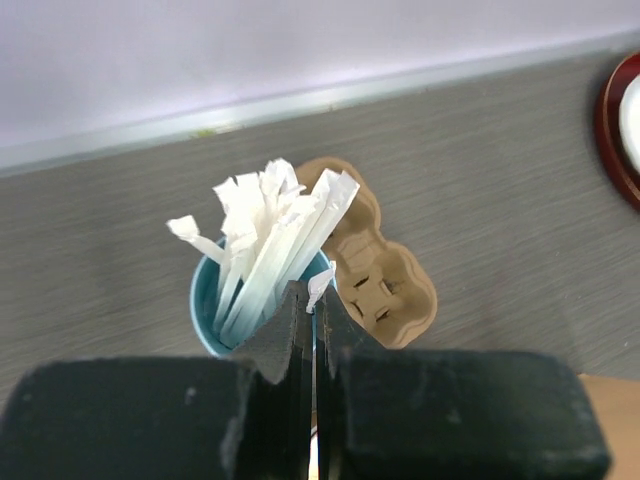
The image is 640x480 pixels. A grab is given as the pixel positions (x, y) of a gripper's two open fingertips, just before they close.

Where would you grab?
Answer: [[158, 255], [218, 222]]

